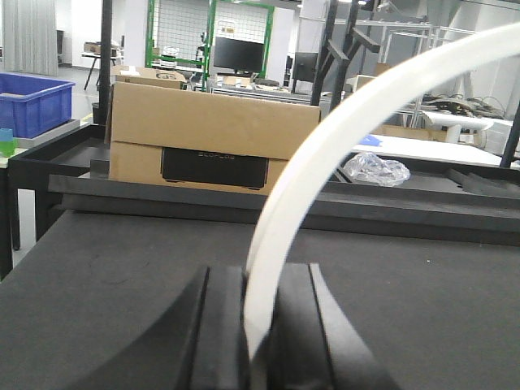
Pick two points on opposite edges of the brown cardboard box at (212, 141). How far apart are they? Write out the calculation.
Actual size ~ 22.2 cm
Edges: (207, 188), (218, 94)
Size in pixels = sqrt((218 - 207)**2 + (188 - 94)**2) = 95 px
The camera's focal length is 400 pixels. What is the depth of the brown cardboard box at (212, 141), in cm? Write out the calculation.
Distance from the camera = focal length * actual size / size in pixels = 400 * 22.2 / 95 = 93.5 cm
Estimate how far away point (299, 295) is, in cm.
9.2
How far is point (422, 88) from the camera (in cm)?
9.3
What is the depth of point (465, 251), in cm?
95.2
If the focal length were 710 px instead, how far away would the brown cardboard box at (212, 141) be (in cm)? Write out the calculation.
Distance from the camera = focal length * actual size / size in pixels = 710 * 22.2 / 95 = 165.9 cm
